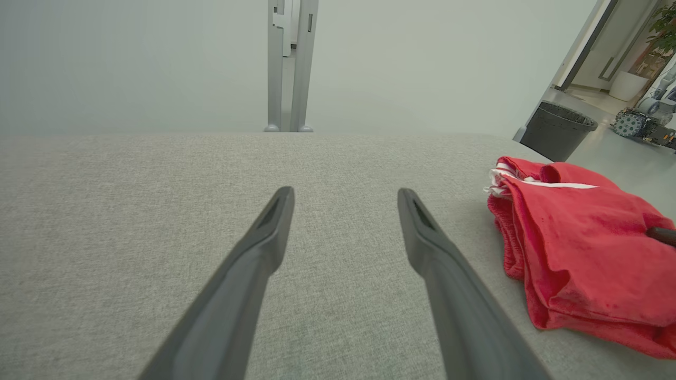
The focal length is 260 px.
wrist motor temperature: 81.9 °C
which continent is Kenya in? Kenya is in Africa.
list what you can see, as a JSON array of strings ["gripper fingers", "grey fabric-like surface", "folded red cloth", "metal frame", "dark bin", "potted plant", "wheeled machine"]
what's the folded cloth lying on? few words the grey fabric-like surface
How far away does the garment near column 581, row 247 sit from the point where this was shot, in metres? 0.198 metres.
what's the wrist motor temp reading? The wrist motor temperature reads 81.9 °C.
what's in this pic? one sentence A gripper's two grey fingers point over a grey fabric-like surface with a folded red cloth on the right, and a dark bin and a plant in the background.
